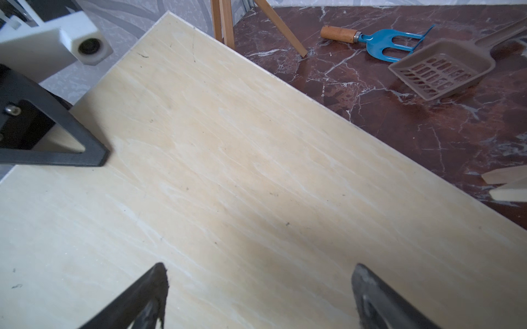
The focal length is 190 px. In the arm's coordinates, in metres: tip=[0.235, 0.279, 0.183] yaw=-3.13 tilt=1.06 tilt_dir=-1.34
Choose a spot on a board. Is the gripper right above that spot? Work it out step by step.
Board: pixel (257, 171)
Going straight down, the gripper lands at: (286, 277)
Gap right in the image ≈ -0.016 m
Gap up in the image ≈ 0.076 m
Image right, in the arm's axes = (cos(yaw), sin(yaw)) = (cos(-3.13), sin(-3.13)) = (-1.000, -0.012)
Image up, in the arm's axes = (-sin(yaw), cos(yaw)) = (0.012, -1.000)
Move = gap right × image right + gap up × image up = -0.016 × (-1.000, -0.012) + 0.076 × (0.012, -1.000) = (0.017, -0.076) m
Target = tip + move = (0.235, 0.279) + (0.017, -0.076) = (0.252, 0.203) m
Distance to move = √(0.017² + (-0.076)²) = 0.078 m
Lined up (within 0.02 m)? 0.078 ≥ 0.02, so no
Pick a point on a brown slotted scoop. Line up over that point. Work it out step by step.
Brown slotted scoop: pixel (441, 73)
Going straight down, the gripper lands at: (286, 277)
Gap right in the image ≈ 0.240 m
Gap up in the image ≈ 0.261 m
Image right, in the arm's axes = (cos(yaw), sin(yaw)) = (cos(-3.13), sin(-3.13)) = (-1.000, -0.012)
Image up, in the arm's axes = (-sin(yaw), cos(yaw)) = (0.012, -1.000)
Move = gap right × image right + gap up × image up = 0.240 × (-1.000, -0.012) + 0.261 × (0.012, -1.000) = (-0.237, -0.264) m
Target = tip + move = (0.235, 0.279) + (-0.237, -0.264) = (-0.002, 0.015) m
Distance to move = √((-0.237)² + (-0.264)²) = 0.355 m
Lined up already (within 0.02 m)? 0.355 ≥ 0.02, so no
